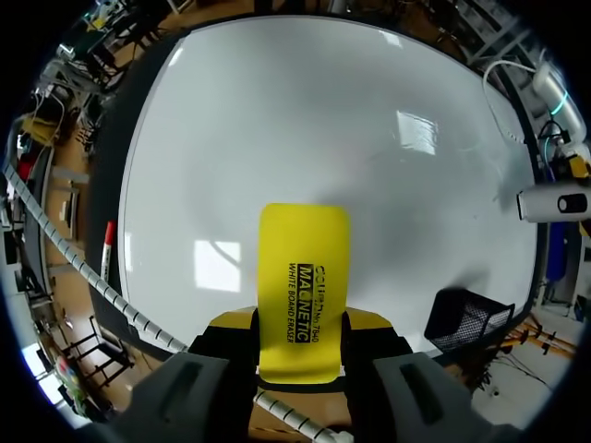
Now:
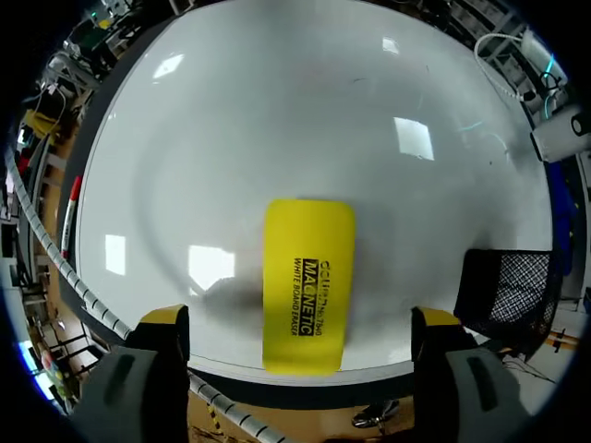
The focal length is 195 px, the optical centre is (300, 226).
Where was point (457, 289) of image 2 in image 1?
[429, 316]
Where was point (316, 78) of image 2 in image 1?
[340, 161]
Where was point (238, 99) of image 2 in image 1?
[275, 182]
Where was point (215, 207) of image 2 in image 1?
hidden
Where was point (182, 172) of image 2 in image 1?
[237, 247]
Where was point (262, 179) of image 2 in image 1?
hidden
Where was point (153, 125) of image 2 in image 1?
[194, 193]
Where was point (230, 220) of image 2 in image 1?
hidden
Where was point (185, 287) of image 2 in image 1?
hidden
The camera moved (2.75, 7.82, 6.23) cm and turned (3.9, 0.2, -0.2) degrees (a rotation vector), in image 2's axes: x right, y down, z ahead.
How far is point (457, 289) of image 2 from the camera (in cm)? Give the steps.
Match in image 1: (429, 316)
Lens distortion: too large to triangulate
Estimated depth ≈ 12.8 cm
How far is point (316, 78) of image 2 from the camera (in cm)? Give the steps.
Match in image 1: (340, 161)
Lens distortion: too large to triangulate
Estimated depth ≈ 14.0 cm
